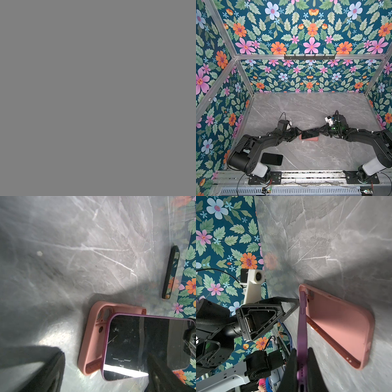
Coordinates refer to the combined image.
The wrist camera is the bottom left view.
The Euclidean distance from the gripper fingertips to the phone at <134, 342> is 5 cm.
